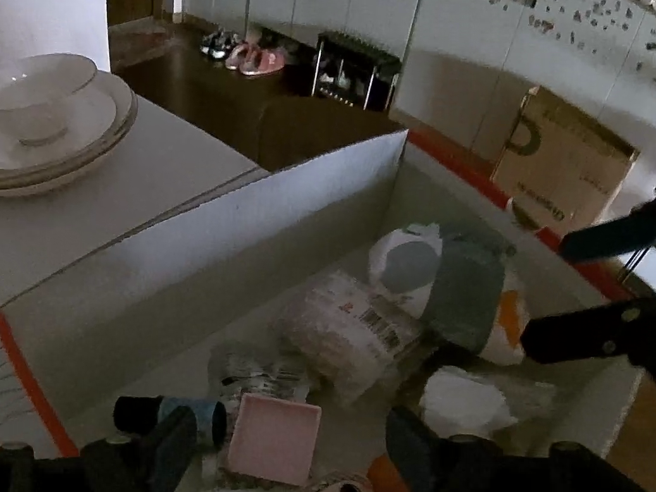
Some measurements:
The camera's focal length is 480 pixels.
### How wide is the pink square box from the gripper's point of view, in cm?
The real width of the pink square box is roughly 4.3 cm.

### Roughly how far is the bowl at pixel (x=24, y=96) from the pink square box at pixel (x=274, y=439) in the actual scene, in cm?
distance from the bowl at pixel (x=24, y=96) to the pink square box at pixel (x=274, y=439) is roughly 34.7 cm

